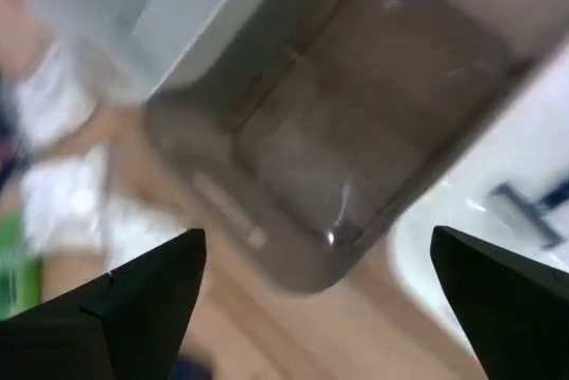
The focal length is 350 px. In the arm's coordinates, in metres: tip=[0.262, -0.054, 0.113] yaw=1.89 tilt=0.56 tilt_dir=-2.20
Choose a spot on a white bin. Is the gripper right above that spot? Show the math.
White bin: pixel (446, 215)
Going straight down, the gripper lands at: (376, 233)
Error right in the picture ≈ 0.043 m
Error up in the picture ≈ 0.011 m
Picture right, in the arm's axes = (cos(yaw), sin(yaw)) = (cos(1.89), sin(1.89)) = (-0.314, 0.949)
Picture up, in the arm's axes = (-sin(yaw), cos(yaw)) = (-0.949, -0.314)
Move = error right * picture right + error up * picture up = 0.043 * (-0.314, 0.949) + 0.011 * (-0.949, -0.314) = (-0.024, 0.037) m
New position = tip + move = (0.262, -0.054) + (-0.024, 0.037) = (0.238, -0.017) m
Distance to move = sqrt((-0.024)^2 + 0.037^2) = 0.044 m
Lined up (within 0.02 m)? 0.044 >= 0.02, so no
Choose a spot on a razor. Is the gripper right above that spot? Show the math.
Razor: pixel (560, 200)
Going straight down, the gripper lands at: (376, 233)
Error right in the picture ≈ 0.101 m
Error up in the picture ≈ 0.019 m
Picture right, in the arm's axes = (cos(yaw), sin(yaw)) = (cos(1.89), sin(1.89)) = (-0.314, 0.949)
Picture up, in the arm's axes = (-sin(yaw), cos(yaw)) = (-0.949, -0.314)
Move = error right * picture right + error up * picture up = 0.101 * (-0.314, 0.949) + 0.019 * (-0.949, -0.314) = (-0.050, 0.090) m
New position = tip + move = (0.262, -0.054) + (-0.050, 0.090) = (0.212, 0.036) m
Distance to move = sqrt((-0.050)^2 + 0.090^2) = 0.103 m
Lined up (within 0.02 m)? 0.103 >= 0.02, so no
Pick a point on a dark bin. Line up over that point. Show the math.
Dark bin: pixel (359, 157)
Going straight down, the gripper lands at: (376, 233)
Error right in the picture ≈ -0.010 m
Error up in the picture ≈ 0.050 m
Picture right, in the arm's axes = (cos(yaw), sin(yaw)) = (cos(1.89), sin(1.89)) = (-0.314, 0.949)
Picture up, in the arm's axes = (-sin(yaw), cos(yaw)) = (-0.949, -0.314)
Move = error right * picture right + error up * picture up = -0.010 * (-0.314, 0.949) + 0.050 * (-0.949, -0.314) = (-0.044, -0.025) m
New position = tip + move = (0.262, -0.054) + (-0.044, -0.025) = (0.218, -0.079) m
Distance to move = sqrt((-0.044)^2 + (-0.025)^2) = 0.051 m
Lined up to begin with (within 0.02 m)? 0.051 >= 0.02, so no
